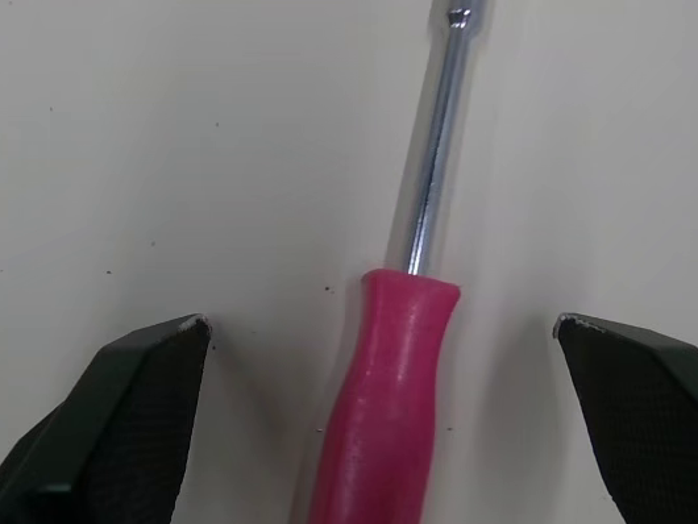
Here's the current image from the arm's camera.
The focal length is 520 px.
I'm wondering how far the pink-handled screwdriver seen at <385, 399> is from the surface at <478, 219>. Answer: 4 cm
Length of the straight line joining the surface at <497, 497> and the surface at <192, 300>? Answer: 7 cm
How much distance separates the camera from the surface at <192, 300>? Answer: 10 cm
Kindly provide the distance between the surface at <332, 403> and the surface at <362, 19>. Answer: 8 cm
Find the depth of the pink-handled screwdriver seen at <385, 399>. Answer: 9 cm
